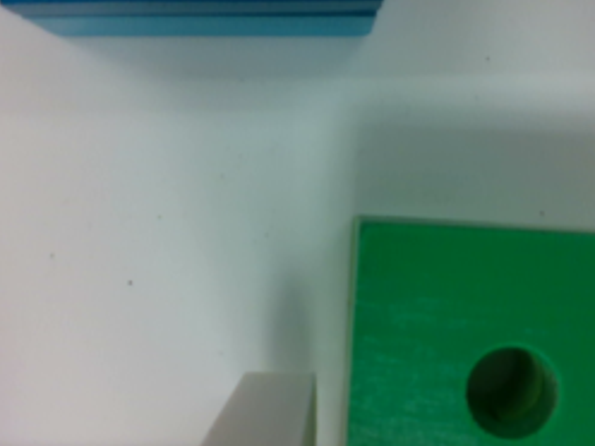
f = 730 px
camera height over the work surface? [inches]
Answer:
6.4 inches
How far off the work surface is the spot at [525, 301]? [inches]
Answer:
1.2 inches
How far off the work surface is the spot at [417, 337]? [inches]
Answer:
1.1 inches
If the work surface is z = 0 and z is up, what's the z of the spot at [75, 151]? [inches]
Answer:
0.0 inches
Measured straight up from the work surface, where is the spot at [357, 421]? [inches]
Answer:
1.1 inches
